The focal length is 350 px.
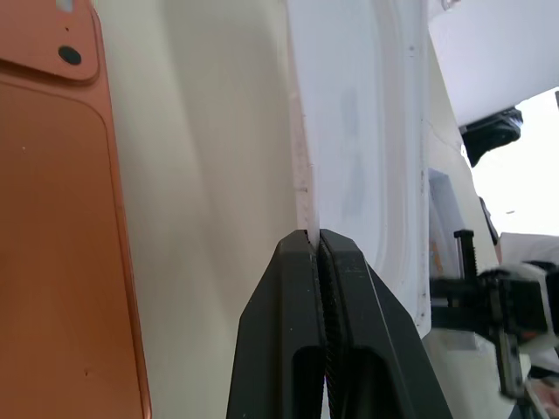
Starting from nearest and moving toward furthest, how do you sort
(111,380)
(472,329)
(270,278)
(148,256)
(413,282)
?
(270,278) → (111,380) → (148,256) → (413,282) → (472,329)

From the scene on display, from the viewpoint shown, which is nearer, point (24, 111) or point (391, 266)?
point (24, 111)

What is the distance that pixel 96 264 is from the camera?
105 millimetres

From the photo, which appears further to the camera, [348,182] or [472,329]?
[472,329]

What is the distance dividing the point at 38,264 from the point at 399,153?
0.143 m

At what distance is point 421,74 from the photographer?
162 mm

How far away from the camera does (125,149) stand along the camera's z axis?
13.1 cm

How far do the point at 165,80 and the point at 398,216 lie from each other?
0.402 ft

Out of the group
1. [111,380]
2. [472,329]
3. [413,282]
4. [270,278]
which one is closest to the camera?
[270,278]

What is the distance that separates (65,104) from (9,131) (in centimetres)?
2.0

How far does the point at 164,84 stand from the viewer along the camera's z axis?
155mm

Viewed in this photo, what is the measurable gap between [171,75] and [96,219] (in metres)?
0.083

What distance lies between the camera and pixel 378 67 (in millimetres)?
153

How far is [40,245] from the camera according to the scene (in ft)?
0.314

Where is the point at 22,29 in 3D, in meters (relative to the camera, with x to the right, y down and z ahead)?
(-0.080, -0.056, 0.105)

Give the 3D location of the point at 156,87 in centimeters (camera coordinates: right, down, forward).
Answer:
(-5.4, -5.4, 15.1)

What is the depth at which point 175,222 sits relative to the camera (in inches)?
5.45

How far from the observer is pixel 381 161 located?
15.3 cm

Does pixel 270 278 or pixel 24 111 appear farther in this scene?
pixel 24 111

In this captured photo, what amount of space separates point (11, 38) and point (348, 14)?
4.74 inches

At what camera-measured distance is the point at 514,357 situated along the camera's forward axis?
0.729 ft

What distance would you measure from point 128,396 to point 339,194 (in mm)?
98

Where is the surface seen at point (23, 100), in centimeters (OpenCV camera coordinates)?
(-7.7, -3.3, 10.2)
